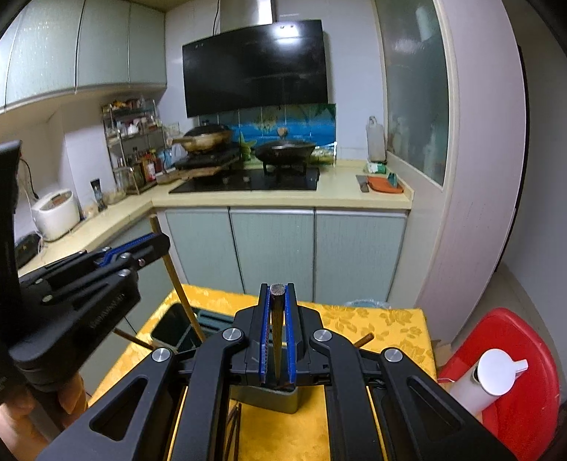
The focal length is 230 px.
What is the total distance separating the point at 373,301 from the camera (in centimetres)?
104.3

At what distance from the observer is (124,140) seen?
1015 mm

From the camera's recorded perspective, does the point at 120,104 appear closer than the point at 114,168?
Yes

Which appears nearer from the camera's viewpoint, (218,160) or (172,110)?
(218,160)

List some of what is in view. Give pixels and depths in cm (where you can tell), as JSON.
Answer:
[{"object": "white bottle", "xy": [490, 378]}, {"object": "counter", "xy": [353, 197], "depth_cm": 84.1}, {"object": "red stool", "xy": [535, 399]}, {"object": "small table", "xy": [390, 326], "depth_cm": 43.0}, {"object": "wok", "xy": [285, 149], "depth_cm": 93.8}, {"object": "darker chopstick", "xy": [278, 319]}]

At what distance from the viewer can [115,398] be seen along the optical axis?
3.7 cm

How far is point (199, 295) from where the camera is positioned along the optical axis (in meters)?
0.558

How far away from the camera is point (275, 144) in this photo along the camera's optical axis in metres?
0.956

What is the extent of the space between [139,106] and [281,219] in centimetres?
120.6

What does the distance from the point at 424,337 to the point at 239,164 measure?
4.432ft

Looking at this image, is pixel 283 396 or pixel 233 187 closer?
pixel 283 396

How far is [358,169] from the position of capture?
48.39 inches

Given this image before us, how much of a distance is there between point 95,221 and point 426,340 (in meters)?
1.343

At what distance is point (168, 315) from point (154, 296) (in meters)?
0.930

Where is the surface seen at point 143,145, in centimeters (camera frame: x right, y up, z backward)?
(-91.7, 56.4, -121.5)

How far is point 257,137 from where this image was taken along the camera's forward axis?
132.4 cm

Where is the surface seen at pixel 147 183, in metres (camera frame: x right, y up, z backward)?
(-0.831, 0.291, -1.195)

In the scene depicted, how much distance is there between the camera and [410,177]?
0.796m
